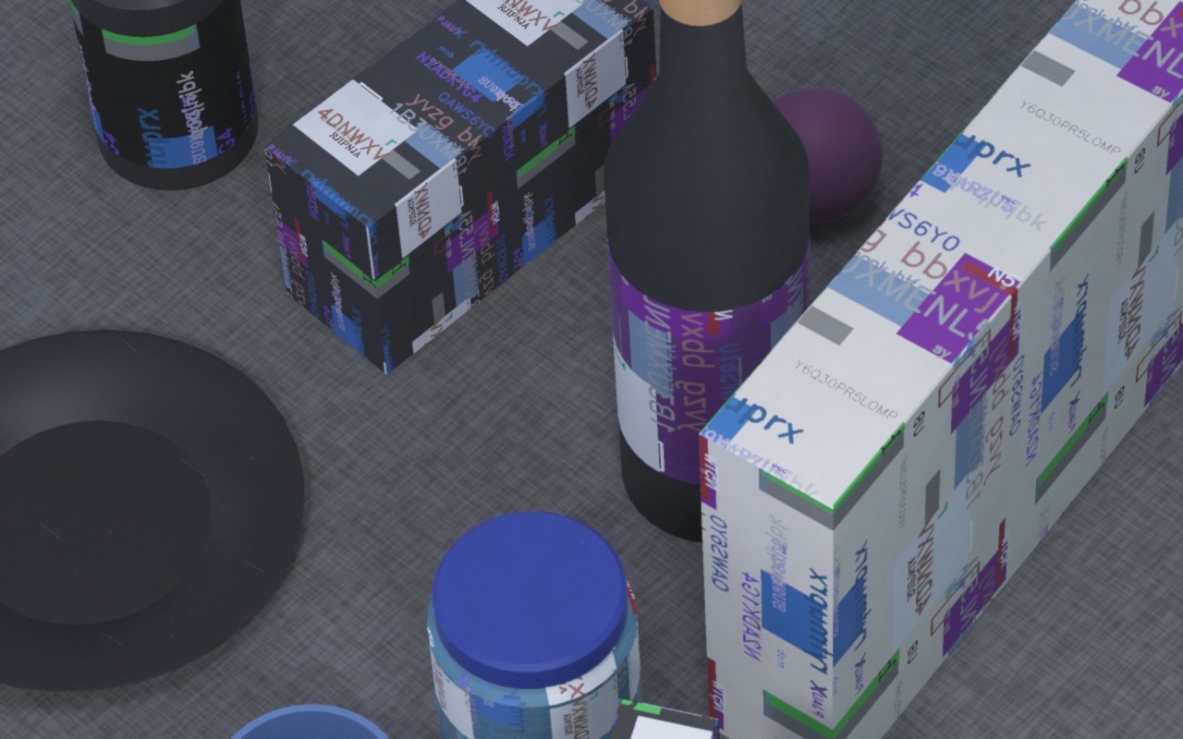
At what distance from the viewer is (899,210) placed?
1.662 m

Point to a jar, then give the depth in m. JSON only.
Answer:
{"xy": [532, 631], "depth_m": 1.619}

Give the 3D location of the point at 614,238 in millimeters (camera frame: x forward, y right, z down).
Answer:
(1693, 8, -48)

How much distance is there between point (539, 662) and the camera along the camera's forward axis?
1.611 m

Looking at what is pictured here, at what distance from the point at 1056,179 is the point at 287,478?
34.8 centimetres

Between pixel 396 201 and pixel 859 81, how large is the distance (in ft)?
0.830

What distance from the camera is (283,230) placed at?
1.856m

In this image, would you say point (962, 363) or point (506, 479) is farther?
point (506, 479)

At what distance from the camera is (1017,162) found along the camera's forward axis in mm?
1673

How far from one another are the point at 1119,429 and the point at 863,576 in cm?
21.7

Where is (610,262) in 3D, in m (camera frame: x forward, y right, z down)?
(1.715, 0.007, -0.040)

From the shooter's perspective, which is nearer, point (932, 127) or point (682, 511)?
point (682, 511)

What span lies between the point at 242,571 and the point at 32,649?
0.287ft

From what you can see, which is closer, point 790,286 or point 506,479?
point 790,286

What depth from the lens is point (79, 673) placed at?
5.804ft

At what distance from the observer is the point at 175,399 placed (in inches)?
72.90

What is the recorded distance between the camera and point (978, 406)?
166.3cm

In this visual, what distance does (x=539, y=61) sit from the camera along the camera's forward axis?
1.838m
